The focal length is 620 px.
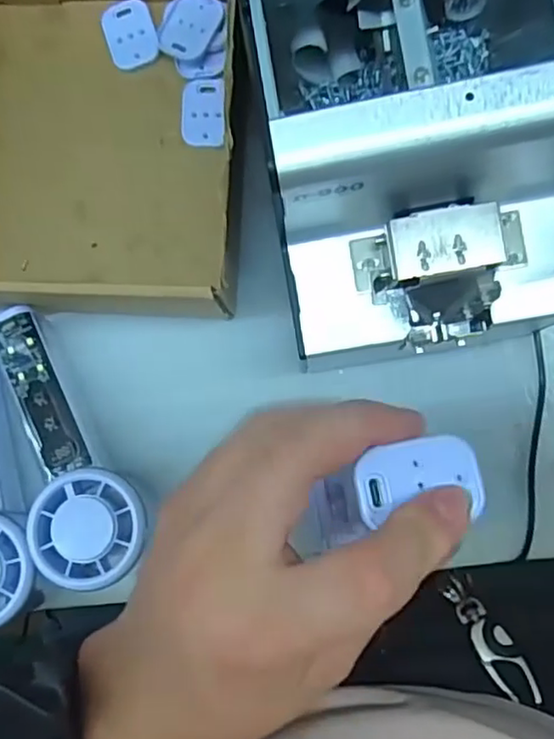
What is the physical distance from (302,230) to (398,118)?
7.8 centimetres

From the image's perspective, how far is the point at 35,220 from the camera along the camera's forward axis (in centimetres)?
36.9

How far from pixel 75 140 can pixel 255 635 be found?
31.3 centimetres

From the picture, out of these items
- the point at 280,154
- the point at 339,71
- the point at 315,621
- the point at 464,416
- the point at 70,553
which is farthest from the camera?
the point at 464,416

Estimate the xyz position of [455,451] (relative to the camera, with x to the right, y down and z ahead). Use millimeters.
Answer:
(57, 26, 201)

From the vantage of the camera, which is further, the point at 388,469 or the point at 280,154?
the point at 280,154

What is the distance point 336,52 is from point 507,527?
10.40 inches

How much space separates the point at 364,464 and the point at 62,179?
0.272m

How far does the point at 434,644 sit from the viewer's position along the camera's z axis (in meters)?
0.395

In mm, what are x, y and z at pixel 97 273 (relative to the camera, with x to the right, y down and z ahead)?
(-105, -56, 359)

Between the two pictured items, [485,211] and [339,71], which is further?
[339,71]

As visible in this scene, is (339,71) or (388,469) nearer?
(388,469)

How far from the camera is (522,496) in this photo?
341 mm

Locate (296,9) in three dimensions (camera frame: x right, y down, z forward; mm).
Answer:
(8, -147, 262)

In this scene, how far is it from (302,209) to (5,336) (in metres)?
0.173

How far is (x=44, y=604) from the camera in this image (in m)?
0.349

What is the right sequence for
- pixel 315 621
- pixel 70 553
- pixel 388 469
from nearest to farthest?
pixel 315 621 → pixel 388 469 → pixel 70 553

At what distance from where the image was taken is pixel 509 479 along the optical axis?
0.346 m

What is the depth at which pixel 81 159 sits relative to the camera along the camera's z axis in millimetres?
371

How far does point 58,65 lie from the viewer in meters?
0.374

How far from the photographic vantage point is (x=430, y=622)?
0.400m

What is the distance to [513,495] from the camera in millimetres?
344

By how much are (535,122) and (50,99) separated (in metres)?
0.282
